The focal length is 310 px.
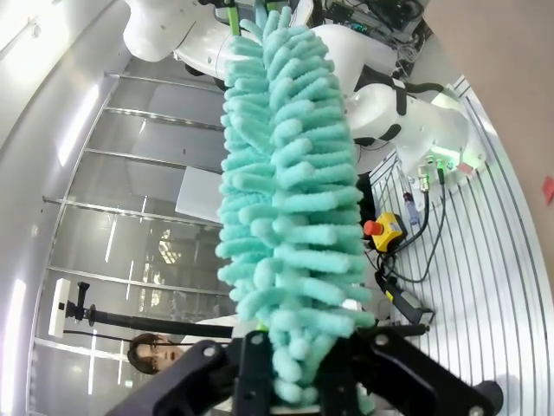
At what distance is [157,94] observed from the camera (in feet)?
10.758

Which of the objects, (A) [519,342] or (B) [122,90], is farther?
(B) [122,90]

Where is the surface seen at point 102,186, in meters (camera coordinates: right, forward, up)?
(-1.627, 2.572, 0.256)

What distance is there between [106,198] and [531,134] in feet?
9.634

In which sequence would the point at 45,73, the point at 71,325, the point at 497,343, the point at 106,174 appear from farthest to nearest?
1. the point at 106,174
2. the point at 71,325
3. the point at 45,73
4. the point at 497,343

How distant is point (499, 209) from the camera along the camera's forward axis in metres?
0.488

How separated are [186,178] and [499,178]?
789mm

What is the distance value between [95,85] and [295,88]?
3.716 meters

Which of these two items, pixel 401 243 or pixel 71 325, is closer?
pixel 401 243

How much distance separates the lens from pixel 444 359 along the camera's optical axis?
55.1 centimetres

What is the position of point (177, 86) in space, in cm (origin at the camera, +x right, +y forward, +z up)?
(-122.2, 343.3, 155.8)

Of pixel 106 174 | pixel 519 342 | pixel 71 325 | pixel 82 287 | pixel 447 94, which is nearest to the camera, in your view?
pixel 82 287

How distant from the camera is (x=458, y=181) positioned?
59.4 centimetres

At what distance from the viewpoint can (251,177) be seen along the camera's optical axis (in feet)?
0.408

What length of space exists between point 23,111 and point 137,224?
4.596ft

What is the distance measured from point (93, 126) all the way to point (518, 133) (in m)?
3.374

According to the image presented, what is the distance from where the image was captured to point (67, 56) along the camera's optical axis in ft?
6.645

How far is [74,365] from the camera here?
1.840 metres

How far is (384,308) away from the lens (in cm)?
76.3

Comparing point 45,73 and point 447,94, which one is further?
point 45,73

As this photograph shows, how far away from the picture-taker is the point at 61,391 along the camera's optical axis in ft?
5.554

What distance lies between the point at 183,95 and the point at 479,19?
138.63 inches

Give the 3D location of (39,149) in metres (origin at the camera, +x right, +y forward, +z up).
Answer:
(-1.979, 2.006, 0.538)
